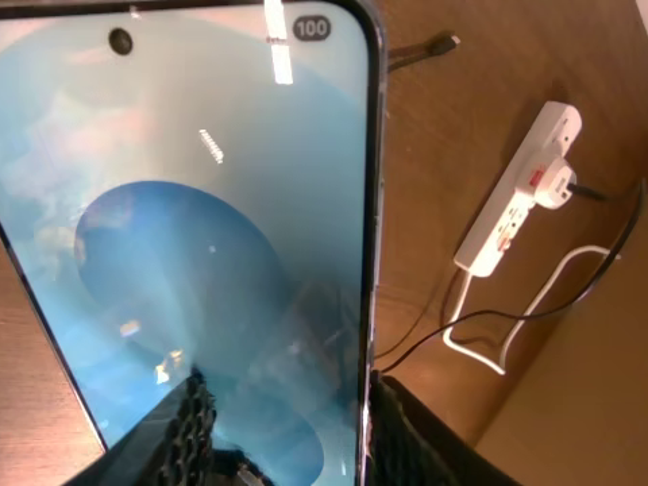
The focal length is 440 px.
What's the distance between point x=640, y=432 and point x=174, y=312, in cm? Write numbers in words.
Eighty-seven centimetres.
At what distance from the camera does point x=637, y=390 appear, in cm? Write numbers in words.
Seventy-three centimetres.
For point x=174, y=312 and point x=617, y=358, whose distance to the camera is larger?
Point x=617, y=358.
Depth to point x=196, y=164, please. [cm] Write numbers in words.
Seven centimetres.
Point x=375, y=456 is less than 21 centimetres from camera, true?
Yes.
